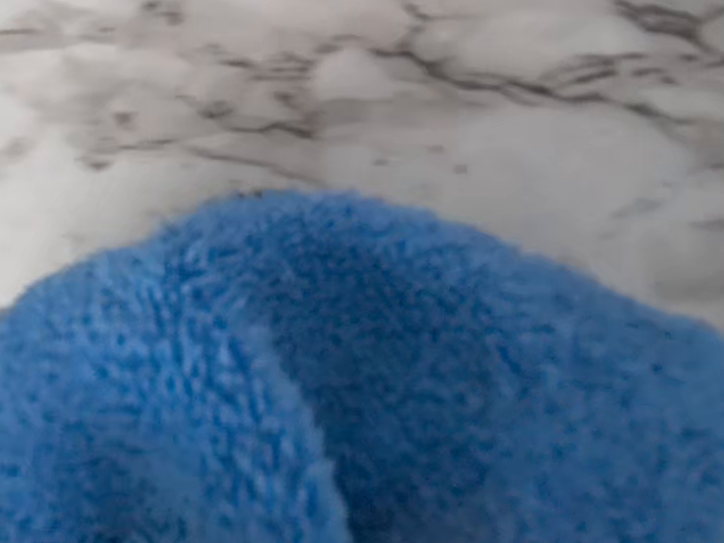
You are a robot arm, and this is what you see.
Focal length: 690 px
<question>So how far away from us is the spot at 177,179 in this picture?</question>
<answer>roughly 0.126 metres</answer>
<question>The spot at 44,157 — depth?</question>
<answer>roughly 0.127 metres</answer>
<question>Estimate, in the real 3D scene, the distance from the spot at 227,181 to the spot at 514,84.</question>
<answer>roughly 0.053 metres</answer>
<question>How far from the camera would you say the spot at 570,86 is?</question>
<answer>roughly 0.127 metres</answer>
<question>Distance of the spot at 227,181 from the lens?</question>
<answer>roughly 0.126 metres</answer>
